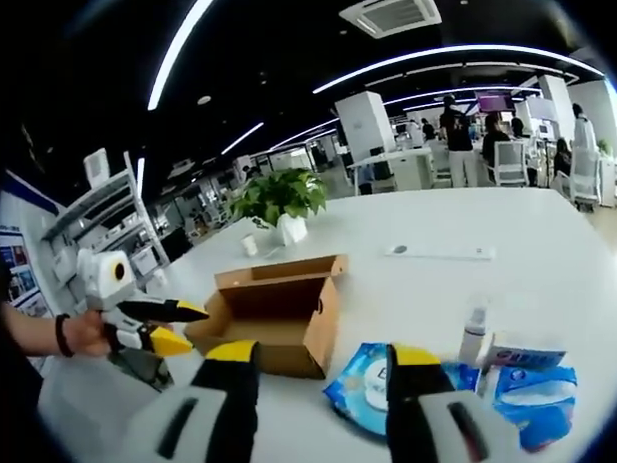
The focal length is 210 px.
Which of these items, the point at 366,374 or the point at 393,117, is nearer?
the point at 366,374

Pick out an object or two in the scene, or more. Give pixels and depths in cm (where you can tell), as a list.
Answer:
- blue wet-wipe pack (378, 387): 18.3 cm
- small cup (250, 245): 87.2 cm
- small spray bottle (474, 334): 15.3 cm
- blue tissue packet (531, 389)
- potted plant (283, 201): 74.8 cm
- open brown cardboard shoe box (276, 321): 42.0 cm

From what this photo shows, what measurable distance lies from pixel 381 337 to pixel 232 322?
0.355m

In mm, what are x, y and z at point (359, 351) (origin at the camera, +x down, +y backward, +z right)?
(162, -246, 68)

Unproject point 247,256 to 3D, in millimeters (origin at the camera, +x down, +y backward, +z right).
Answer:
(107, -890, -267)

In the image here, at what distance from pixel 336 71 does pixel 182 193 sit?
4886 millimetres

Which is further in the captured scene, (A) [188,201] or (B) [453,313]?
(A) [188,201]

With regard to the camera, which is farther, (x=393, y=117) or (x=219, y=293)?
(x=393, y=117)

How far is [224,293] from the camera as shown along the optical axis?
464 millimetres

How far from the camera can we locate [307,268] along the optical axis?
54.2 centimetres

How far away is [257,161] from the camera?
5.542 metres

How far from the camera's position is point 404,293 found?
36.7 cm

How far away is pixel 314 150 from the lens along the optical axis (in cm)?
577.9

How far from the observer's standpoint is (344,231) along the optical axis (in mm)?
778

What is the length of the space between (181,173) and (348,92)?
5.053 metres

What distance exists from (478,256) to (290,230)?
64.6cm

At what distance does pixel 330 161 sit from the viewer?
19.281 feet

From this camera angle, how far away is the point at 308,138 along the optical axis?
5.759m
